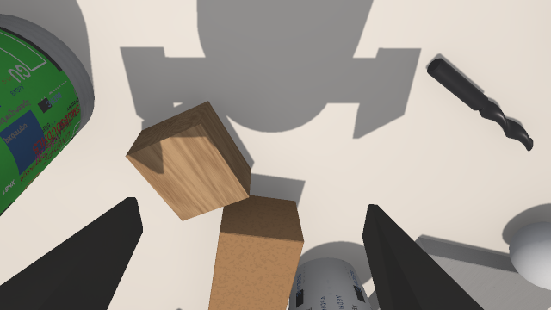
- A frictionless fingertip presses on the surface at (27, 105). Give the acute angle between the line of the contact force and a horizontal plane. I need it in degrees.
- 0°
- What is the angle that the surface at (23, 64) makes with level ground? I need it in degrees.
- 90°
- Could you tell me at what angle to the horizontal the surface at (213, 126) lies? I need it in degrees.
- 90°
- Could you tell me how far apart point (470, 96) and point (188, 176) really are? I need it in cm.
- 15 cm
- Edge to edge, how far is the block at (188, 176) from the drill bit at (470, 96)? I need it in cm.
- 11 cm
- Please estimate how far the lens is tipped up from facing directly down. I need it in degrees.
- 35°
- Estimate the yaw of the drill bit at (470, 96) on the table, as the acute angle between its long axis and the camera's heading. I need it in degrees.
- 54°
